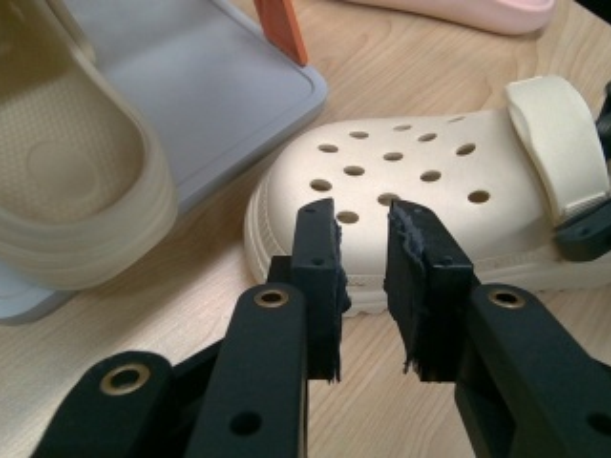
How far does the spot at pixel <126, 20> lie from the point of view of this shot?

~28.9 cm

What depth does the camera see the spot at pixel <566, 317> at?

~25.1 cm

Distance of the spot at pixel <411, 418> from camera < 13 cm? Reply YES or NO.

NO

The spot at pixel <165, 105> or the spot at pixel <337, 124>: which one is farther away from the camera?

The spot at pixel <165, 105>

